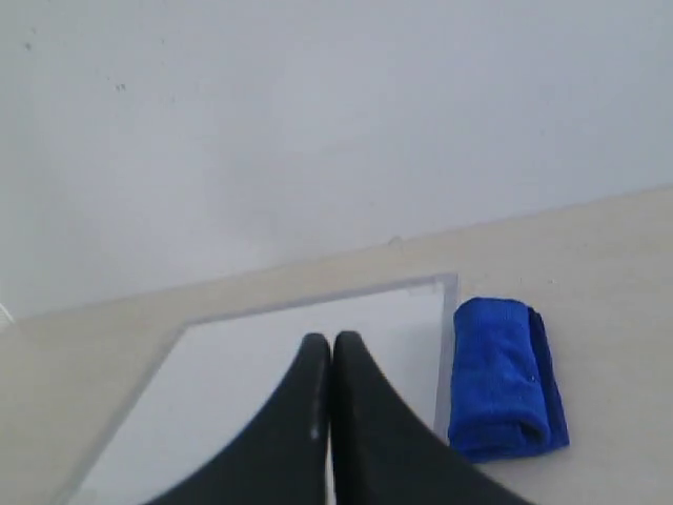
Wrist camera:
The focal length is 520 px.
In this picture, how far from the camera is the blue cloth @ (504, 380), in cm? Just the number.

40.6

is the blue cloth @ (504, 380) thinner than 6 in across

Yes.

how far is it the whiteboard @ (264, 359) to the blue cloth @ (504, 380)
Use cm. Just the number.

29.9

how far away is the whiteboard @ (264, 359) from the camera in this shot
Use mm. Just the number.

611

